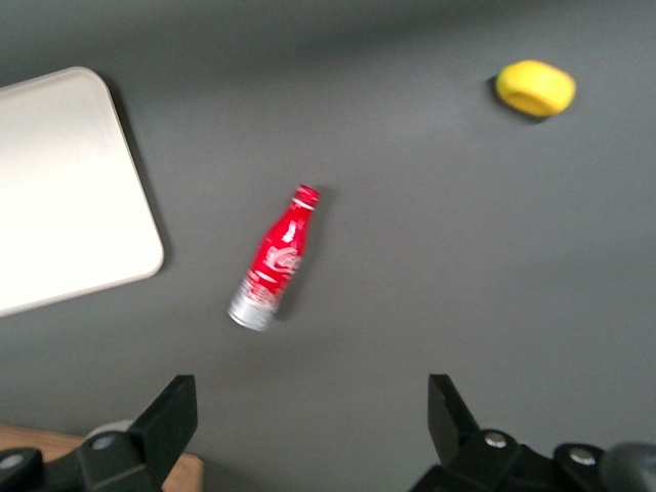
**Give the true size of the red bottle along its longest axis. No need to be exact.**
8 inches

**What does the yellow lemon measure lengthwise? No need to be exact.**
3 inches

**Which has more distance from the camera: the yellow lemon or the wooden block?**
the wooden block

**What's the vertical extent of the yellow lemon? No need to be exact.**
2 inches

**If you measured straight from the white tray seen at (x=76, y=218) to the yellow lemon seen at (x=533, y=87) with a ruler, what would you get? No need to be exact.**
23 inches

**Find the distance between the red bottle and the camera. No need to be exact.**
19 inches

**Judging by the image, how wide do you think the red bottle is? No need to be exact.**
2 inches

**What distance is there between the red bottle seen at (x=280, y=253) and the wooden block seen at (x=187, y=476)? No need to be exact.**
13 inches

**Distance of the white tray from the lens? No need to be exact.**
20 inches

